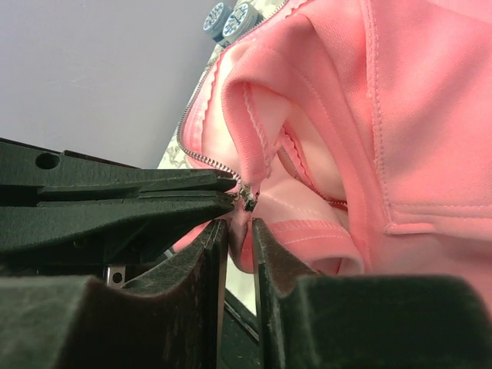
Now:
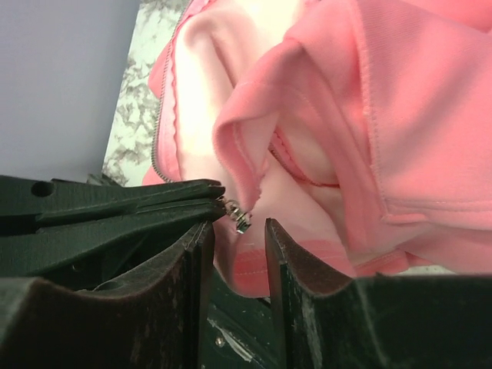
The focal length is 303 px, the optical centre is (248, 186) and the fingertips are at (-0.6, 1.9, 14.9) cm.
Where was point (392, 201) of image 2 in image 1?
[396, 206]
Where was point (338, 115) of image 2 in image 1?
[346, 103]
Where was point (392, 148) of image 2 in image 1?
[397, 139]
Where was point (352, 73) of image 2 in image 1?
[359, 56]
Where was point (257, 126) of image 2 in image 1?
[268, 102]
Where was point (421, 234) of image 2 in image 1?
[426, 254]
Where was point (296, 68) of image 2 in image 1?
[304, 49]
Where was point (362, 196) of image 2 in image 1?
[366, 202]
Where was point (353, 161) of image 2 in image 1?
[357, 159]
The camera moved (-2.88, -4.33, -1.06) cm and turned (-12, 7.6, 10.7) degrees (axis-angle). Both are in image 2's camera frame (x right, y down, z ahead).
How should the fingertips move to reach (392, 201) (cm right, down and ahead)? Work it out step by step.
In image 1: (396, 206)
Lens distortion: small
Corrected for the turn = (396, 206) rotated by (12, -7.6, -10.7) degrees = (346, 120)
Disparity in y = 120 - 201 = -81 px
Pixels from centre = 120 - 186 = -66 px
Depth = (focal length * move down - pixels from centre * move ahead) / disparity = (303 * (-4.33) - (-66) * (-1.06)) / (-81) = (-1311.99 - 69.96) / (-81) = -1381.95 / (-81) = 17.1 cm
Right of the camera = (x - centre x) * depth / focal length = (392 - 248) * 17.1 / 303 = 8.1 cm
Down from the camera = (y - centre y) * depth / focal length = (201 - 186) * 17.1 / 303 = 0.8 cm
Offset = (right, down, depth) - fingertips = (8.1, 0.8, 17.1) - (-0.6, 1.9, 14.9) = (8.7, -1.1, 2.2) cm
Is that point where the fingertips would close? no
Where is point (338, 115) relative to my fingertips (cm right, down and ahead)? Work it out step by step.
In image 1: (346, 103)
Lens distortion: small
Corrected for the turn = (346, 103) rotated by (12, -7.6, -10.7) degrees = (286, 19)
Disparity in y = 19 - 115 = -96 px
Pixels from centre = 19 - 186 = -167 px
Depth = (focal length * move down - pixels from centre * move ahead) / disparity = (303 * (-4.33) - (-167) * (-1.06)) / (-96) = (-1311.99 - 177.02) / (-96) = -1489.01 / (-96) = 15.5 cm
Right of the camera = (x - centre x) * depth / focal length = (338 - 248) * 15.5 / 303 = 4.6 cm
Down from the camera = (y - centre y) * depth / focal length = (115 - 186) * 15.5 / 303 = -3.6 cm
Offset = (right, down, depth) - fingertips = (4.6, -3.6, 15.5) - (-0.6, 1.9, 14.9) = (5.2, -5.5, 0.6) cm
Is that point where the fingertips would close? no
